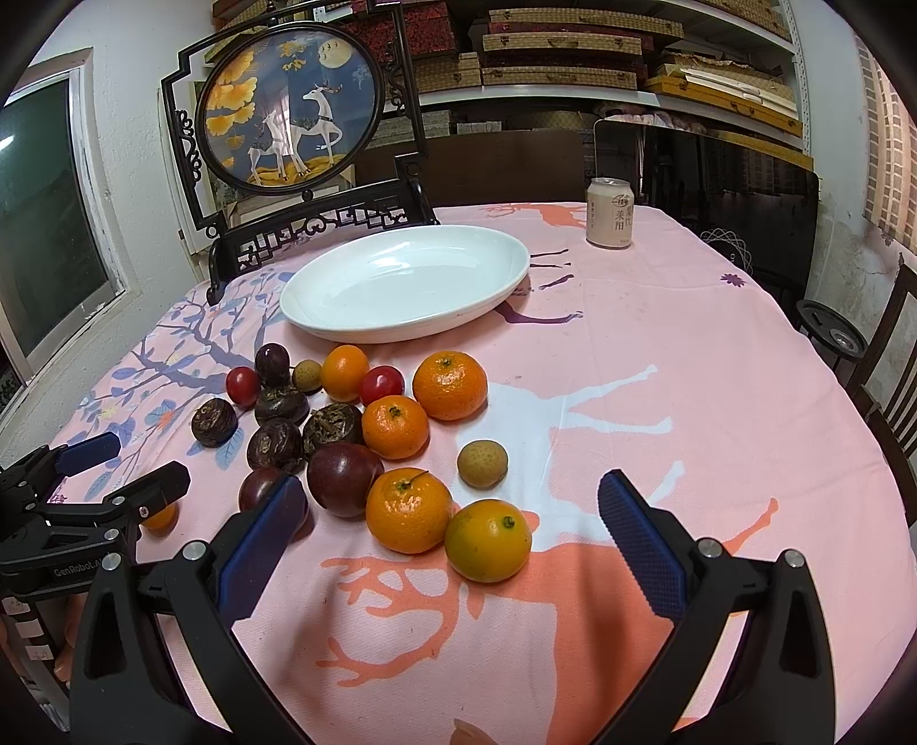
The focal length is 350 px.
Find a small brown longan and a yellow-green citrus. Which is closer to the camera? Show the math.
Small brown longan: pixel (483, 463), depth: about 16.9 cm
Yellow-green citrus: pixel (489, 540), depth: about 12.3 cm
Comparison: 12.3 < 16.9
Closer: yellow-green citrus
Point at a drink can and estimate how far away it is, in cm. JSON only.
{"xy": [611, 214], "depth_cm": 38.6}
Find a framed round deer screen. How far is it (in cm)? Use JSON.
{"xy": [287, 109], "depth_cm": 38.3}
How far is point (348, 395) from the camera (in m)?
0.23
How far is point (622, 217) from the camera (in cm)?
38.7
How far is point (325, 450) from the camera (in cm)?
16.3
